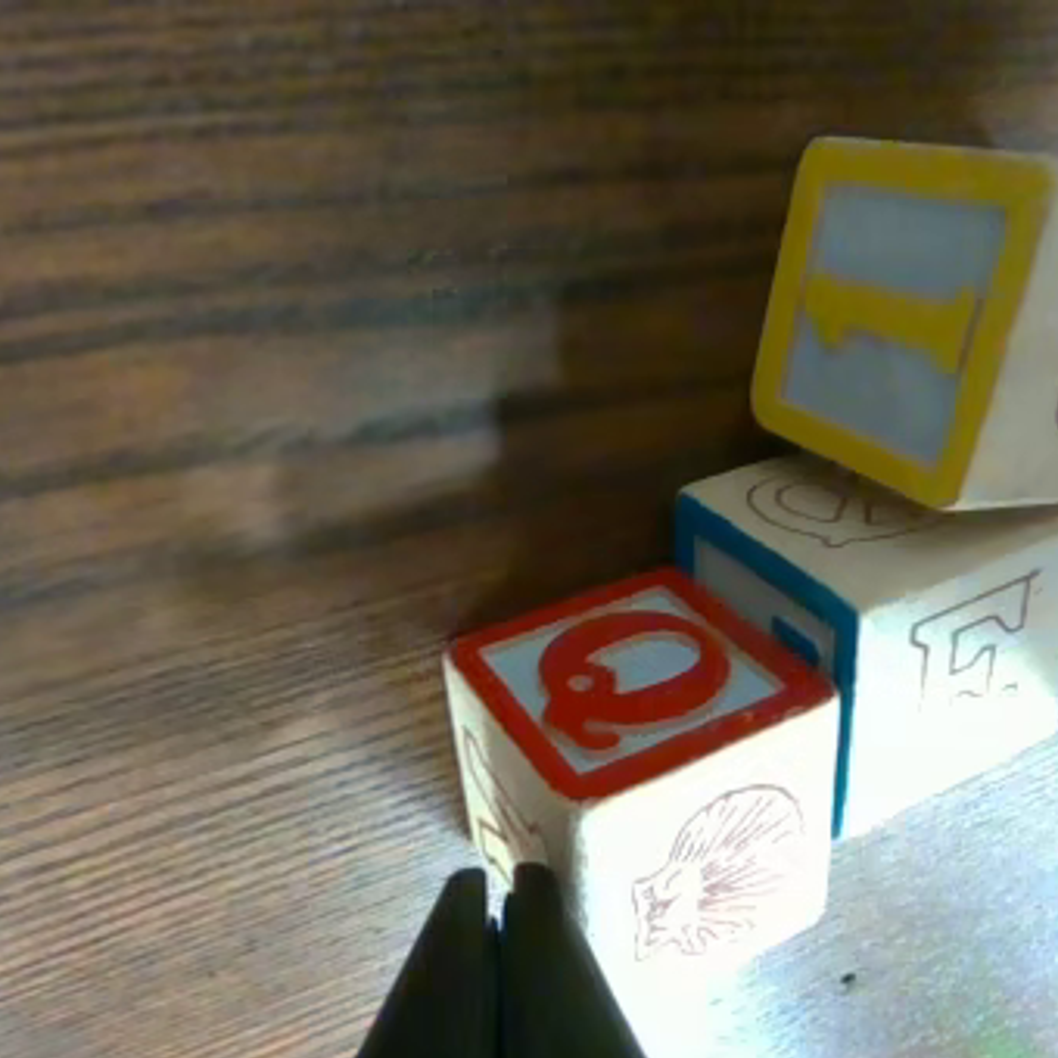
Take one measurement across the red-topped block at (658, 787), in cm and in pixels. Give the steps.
True size ~ 3.9 cm
Endpoints: (620, 584), (691, 963)
Apparent size = sqrt((691 - 620)**2 + (963 - 584)**2) = 386 px
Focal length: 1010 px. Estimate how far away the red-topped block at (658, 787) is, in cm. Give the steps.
Depth = focal length * true size / apparent size = 1010 * 3.9 / 386 = 10.2 cm
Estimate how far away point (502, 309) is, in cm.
9.7
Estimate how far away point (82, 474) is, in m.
0.086
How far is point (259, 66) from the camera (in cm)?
7.9
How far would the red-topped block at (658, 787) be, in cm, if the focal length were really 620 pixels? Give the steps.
Depth = focal length * true size / apparent size = 620 * 3.9 / 386 = 6.3 cm
